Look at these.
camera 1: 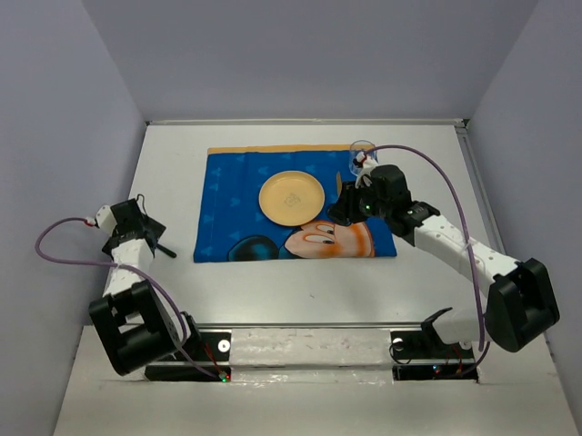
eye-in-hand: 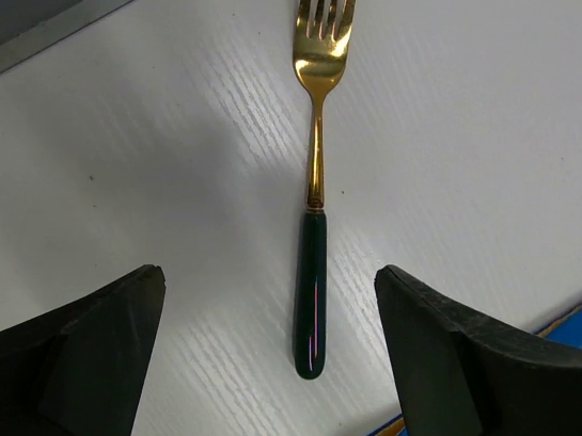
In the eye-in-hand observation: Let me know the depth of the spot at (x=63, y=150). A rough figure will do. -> 7 inches
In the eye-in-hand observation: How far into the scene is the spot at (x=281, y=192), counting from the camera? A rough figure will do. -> 7 inches
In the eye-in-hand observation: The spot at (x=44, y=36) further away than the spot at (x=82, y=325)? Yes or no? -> yes
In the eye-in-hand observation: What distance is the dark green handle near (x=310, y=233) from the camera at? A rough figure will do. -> 7 inches
